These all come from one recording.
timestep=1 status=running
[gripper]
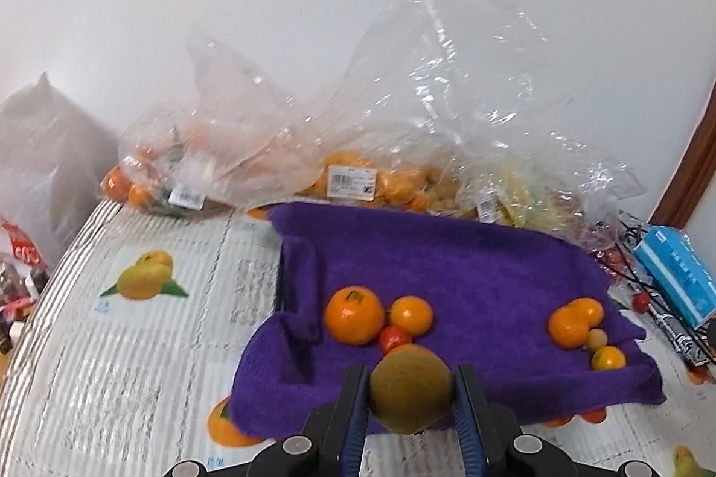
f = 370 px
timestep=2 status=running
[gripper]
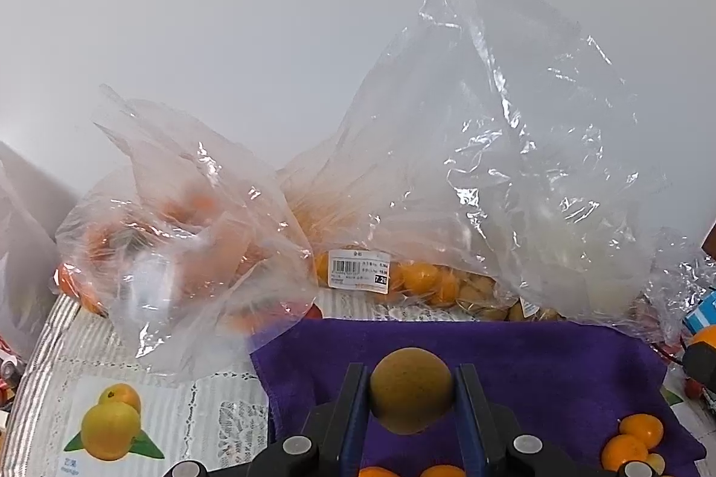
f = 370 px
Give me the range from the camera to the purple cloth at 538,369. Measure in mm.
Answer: 313
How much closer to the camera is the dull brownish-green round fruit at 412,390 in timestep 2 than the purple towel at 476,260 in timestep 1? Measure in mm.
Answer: 298
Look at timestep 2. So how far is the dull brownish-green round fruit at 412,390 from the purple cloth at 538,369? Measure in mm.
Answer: 242
